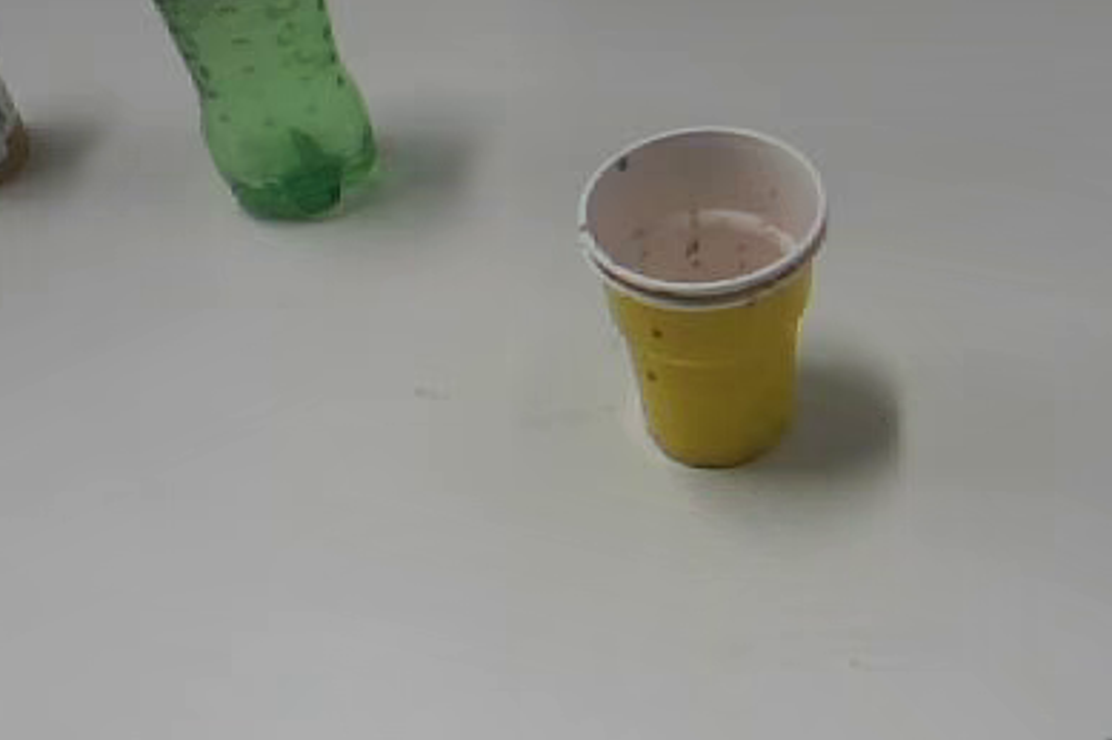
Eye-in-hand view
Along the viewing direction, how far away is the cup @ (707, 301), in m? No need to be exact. I'd estimate 0.37 metres.
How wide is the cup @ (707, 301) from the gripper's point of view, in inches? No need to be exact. Around 2 inches across.
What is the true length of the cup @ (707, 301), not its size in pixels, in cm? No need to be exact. Somewhere around 10 centimetres.
